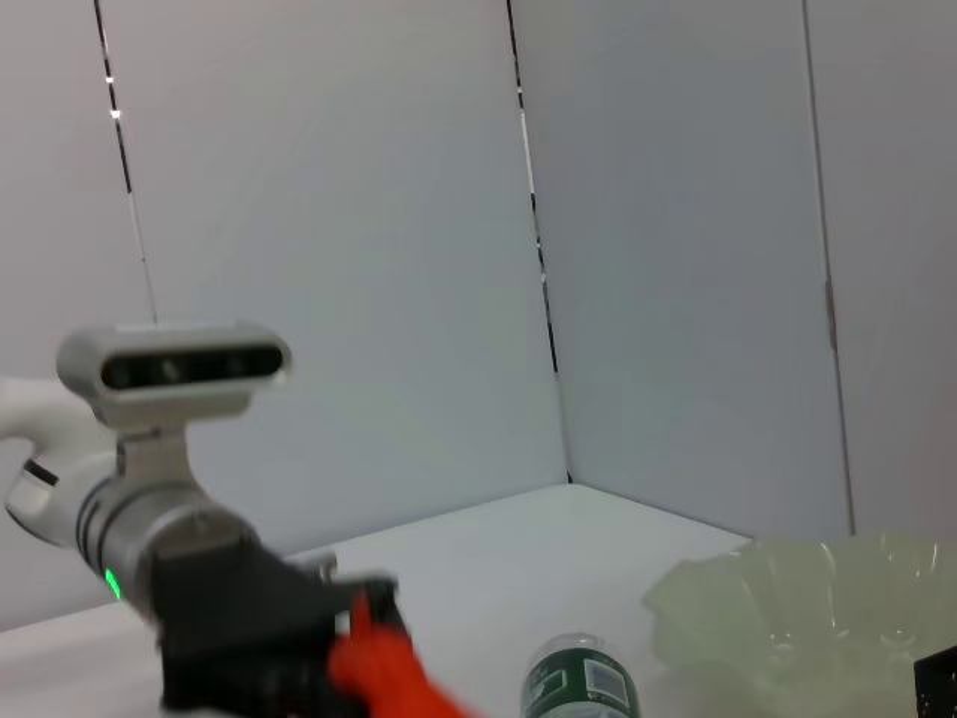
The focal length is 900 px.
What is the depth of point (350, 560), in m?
0.84
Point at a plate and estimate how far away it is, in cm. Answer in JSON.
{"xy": [815, 597], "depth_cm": 55.6}
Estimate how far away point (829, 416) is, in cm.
66.0
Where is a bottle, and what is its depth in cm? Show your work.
Location: (583, 684)
Edges: (527, 675), (628, 675)
Apparent span = 628 - 527 = 101 px
Real span ≈ 5.1 cm
Distance from the camera = focal length × real span / apparent span = 900 × 5.1 / 101 = 45.4 cm
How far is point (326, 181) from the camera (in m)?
0.90
